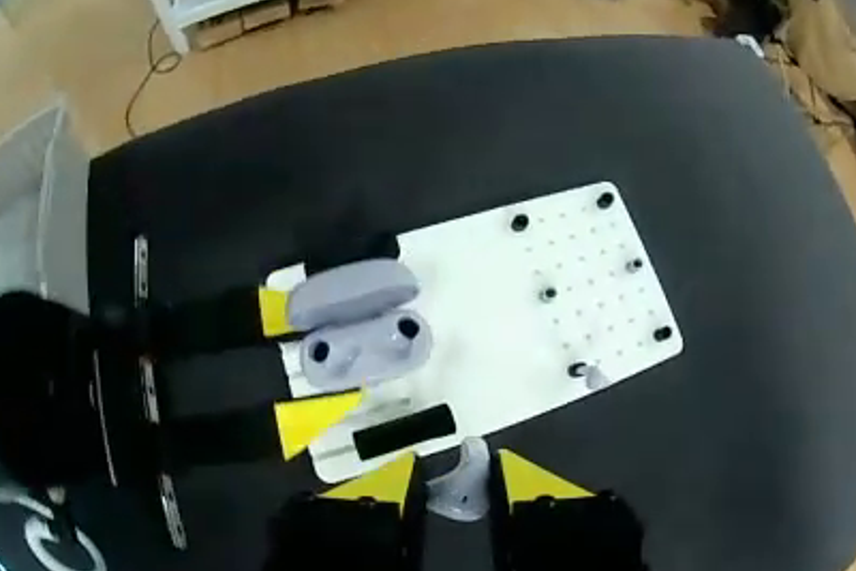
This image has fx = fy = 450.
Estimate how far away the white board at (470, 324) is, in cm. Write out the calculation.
Actual size ~ 16.0 cm
Edge pixels: (435, 225), (507, 427)
Apparent size = sqrt((507 - 435)**2 + (427 - 225)**2) = 214 px
Depth = focal length * actual size / apparent size = 450 * 16.0 / 214 = 33.6 cm
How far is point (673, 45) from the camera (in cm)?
45.9
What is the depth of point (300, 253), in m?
0.334
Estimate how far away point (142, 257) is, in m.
0.315
